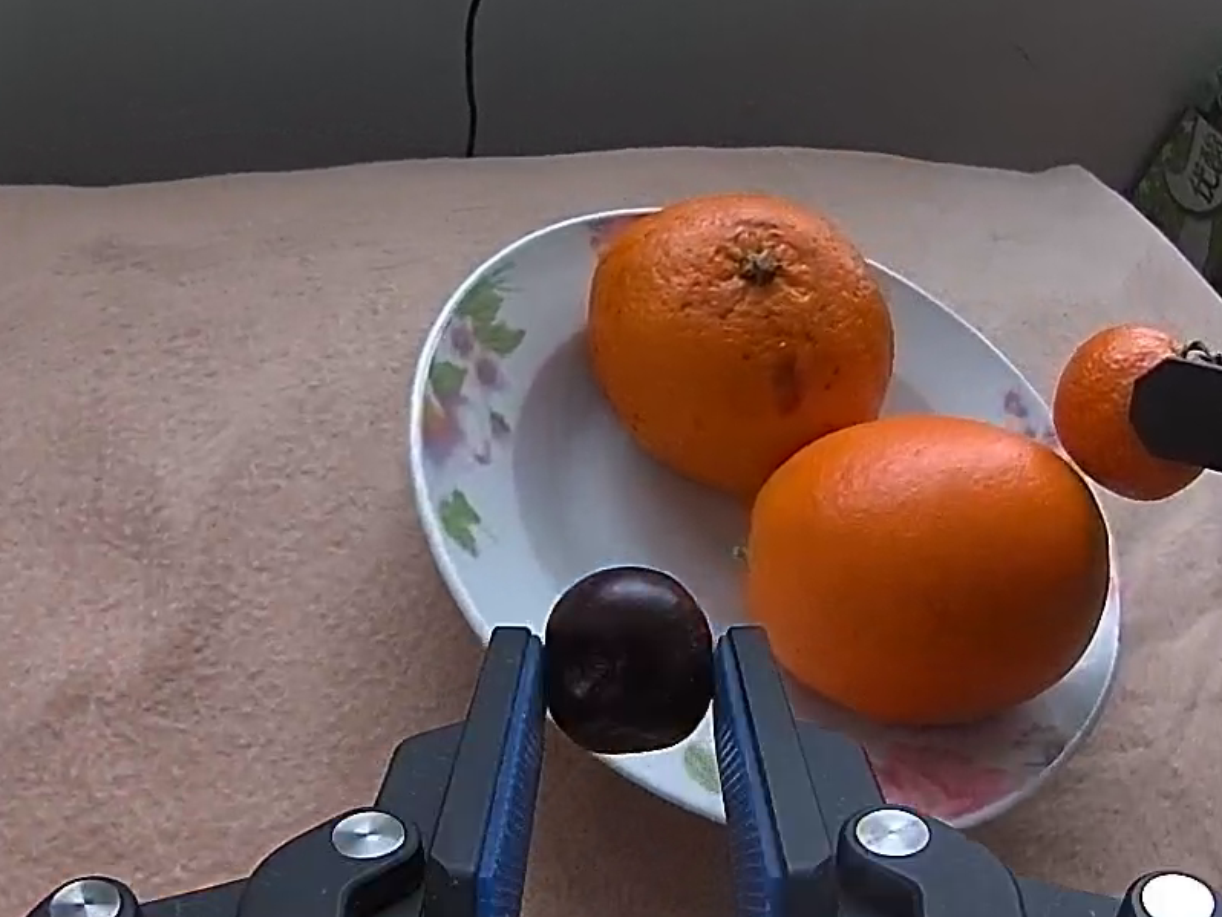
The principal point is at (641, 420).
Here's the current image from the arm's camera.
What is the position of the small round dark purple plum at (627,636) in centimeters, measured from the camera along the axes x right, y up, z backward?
(0.0, -2.8, -11.5)
